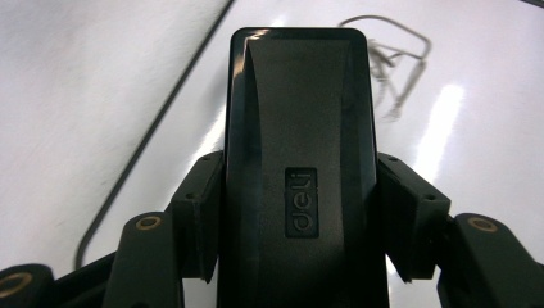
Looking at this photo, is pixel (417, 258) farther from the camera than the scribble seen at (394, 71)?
No.

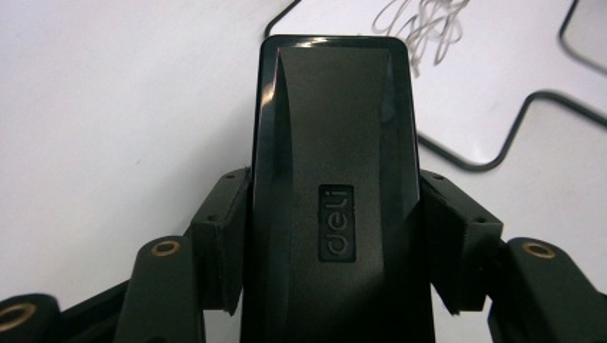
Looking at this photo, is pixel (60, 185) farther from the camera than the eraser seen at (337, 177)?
Yes.

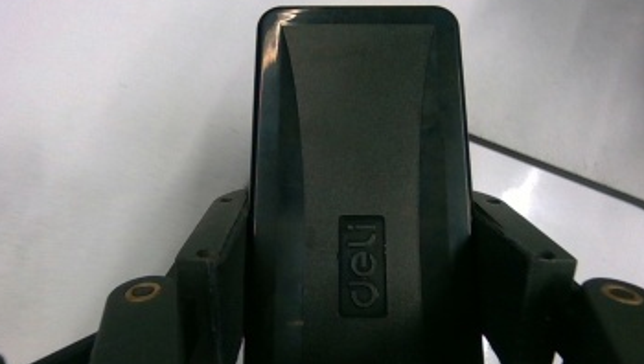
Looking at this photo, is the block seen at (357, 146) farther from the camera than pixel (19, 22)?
No.

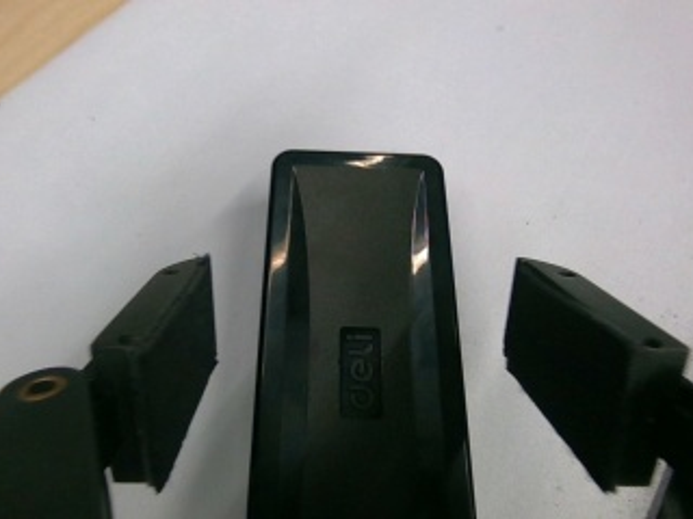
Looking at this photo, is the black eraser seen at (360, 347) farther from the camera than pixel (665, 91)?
No.

